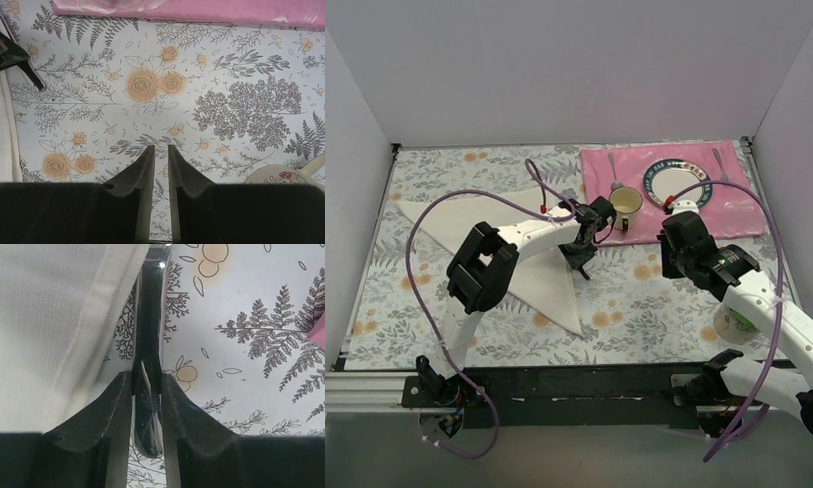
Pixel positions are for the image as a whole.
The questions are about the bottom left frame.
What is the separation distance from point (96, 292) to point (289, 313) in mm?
84

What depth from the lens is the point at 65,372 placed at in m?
0.143

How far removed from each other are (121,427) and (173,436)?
1.6 centimetres

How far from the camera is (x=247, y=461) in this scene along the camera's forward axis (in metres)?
0.033

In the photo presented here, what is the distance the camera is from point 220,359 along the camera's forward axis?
150mm

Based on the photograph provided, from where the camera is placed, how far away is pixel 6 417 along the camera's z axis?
0.511 feet

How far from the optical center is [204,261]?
4.80 inches

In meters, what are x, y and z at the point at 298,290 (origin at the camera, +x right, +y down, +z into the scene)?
(0.058, -0.032, 0.133)

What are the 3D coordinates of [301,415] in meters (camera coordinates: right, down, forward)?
(0.076, 0.027, 0.177)

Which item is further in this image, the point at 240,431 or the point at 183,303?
the point at 240,431

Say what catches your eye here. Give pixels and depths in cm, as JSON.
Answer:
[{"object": "silver knife", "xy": [149, 300], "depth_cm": 12.8}]

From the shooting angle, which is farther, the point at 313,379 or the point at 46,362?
the point at 313,379

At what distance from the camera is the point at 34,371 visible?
0.463 ft

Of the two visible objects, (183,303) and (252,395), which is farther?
(252,395)

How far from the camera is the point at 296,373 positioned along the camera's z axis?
0.160m

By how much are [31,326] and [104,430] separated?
70 millimetres

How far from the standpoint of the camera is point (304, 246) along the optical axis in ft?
0.400

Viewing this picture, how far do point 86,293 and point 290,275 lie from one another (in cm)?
8.4
